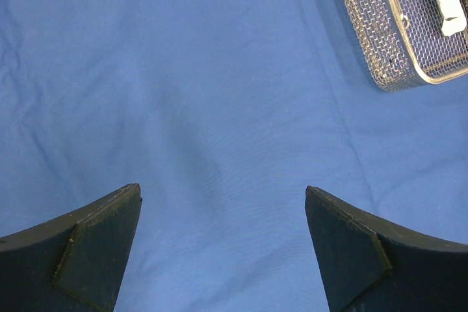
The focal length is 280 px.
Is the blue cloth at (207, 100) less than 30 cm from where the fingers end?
Yep.
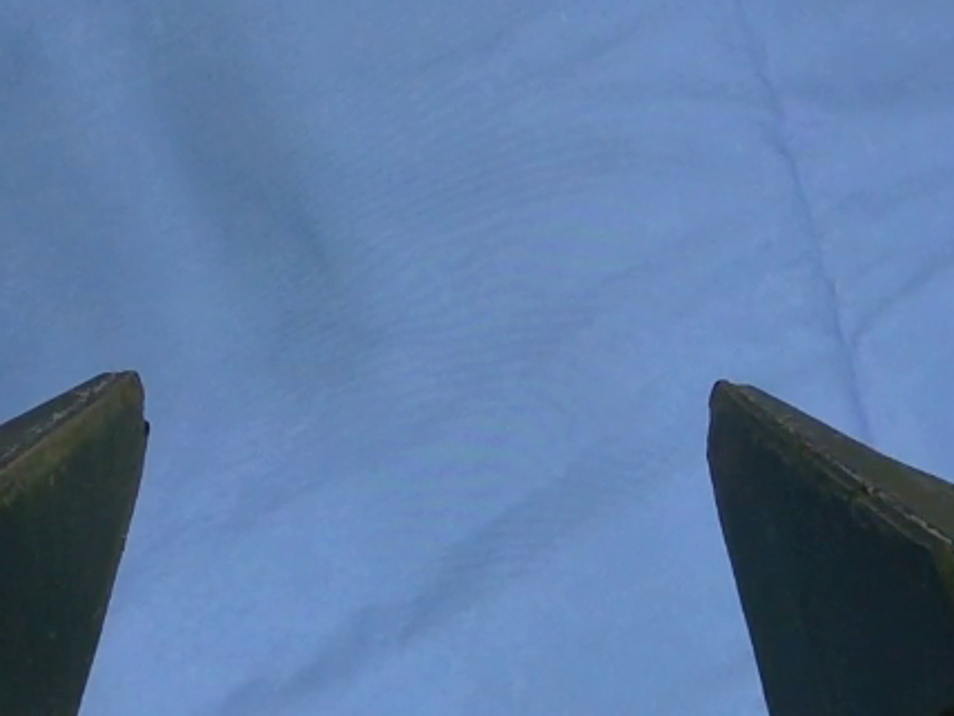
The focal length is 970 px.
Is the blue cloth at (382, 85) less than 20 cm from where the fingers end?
Yep.
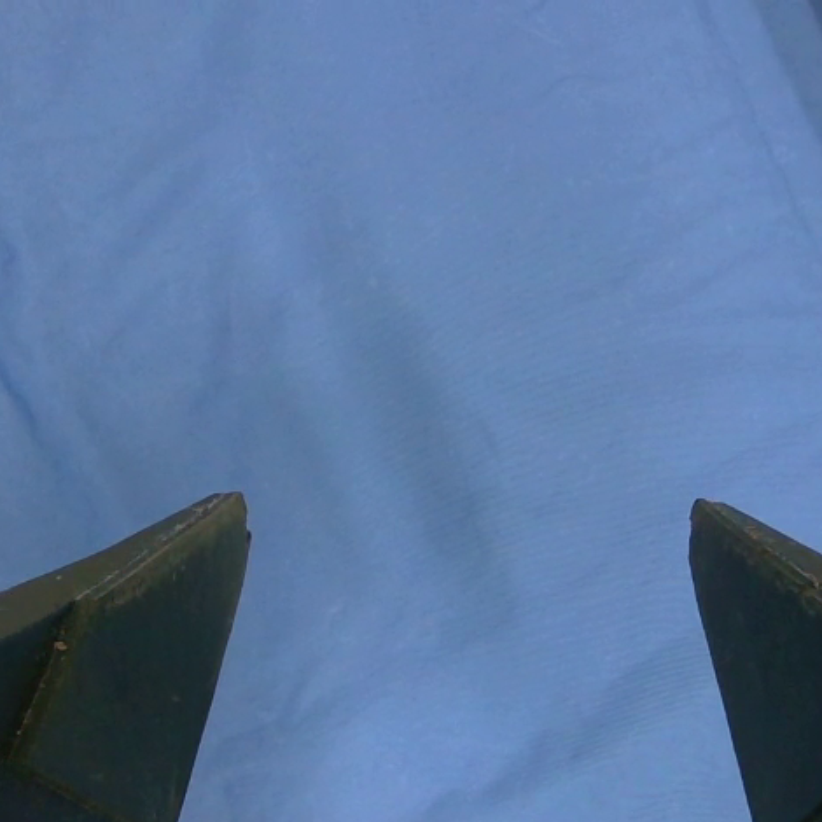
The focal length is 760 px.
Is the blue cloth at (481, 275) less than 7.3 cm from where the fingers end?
Nope.
